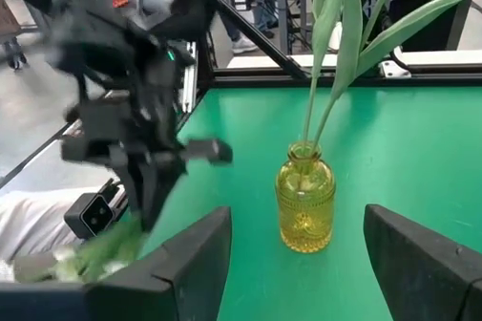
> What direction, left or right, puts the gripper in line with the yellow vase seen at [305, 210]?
Right.
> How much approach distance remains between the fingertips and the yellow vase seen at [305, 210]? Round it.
Approximately 0.19 meters.
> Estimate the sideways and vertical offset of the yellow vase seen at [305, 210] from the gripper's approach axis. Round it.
0.03 meters to the right, 0.09 meters down.
